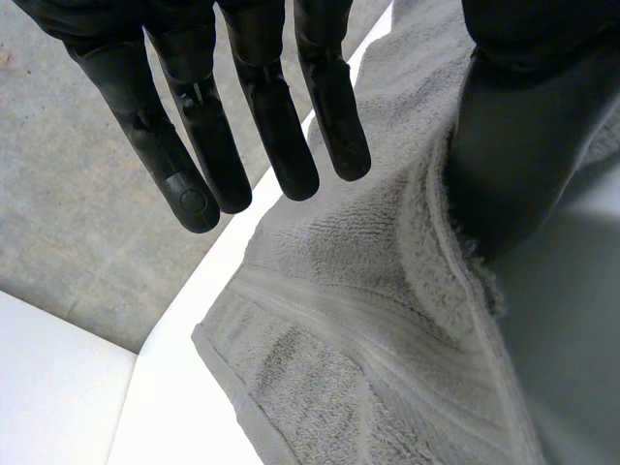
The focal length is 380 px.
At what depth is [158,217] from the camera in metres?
0.660

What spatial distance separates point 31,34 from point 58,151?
0.547 ft

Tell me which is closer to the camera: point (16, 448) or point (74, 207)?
point (16, 448)

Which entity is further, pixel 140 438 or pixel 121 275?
pixel 121 275

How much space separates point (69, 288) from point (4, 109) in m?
0.294

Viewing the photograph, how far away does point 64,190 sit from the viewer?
610 mm

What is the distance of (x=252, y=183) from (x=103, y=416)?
0.425m

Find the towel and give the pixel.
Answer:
[368,330]

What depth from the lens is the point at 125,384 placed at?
1.991 ft

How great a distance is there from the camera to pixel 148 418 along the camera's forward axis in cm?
43.0

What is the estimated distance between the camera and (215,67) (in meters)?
0.625

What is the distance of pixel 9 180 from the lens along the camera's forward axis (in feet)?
1.923

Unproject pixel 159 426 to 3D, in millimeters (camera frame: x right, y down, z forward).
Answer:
(-155, 196, 386)

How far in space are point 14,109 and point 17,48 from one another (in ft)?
0.285

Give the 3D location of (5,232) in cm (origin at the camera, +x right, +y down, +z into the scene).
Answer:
(-48.9, -0.6, 60.2)

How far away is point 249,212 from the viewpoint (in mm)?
627

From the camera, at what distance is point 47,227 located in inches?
24.28

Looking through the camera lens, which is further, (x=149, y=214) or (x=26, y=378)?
(x=149, y=214)
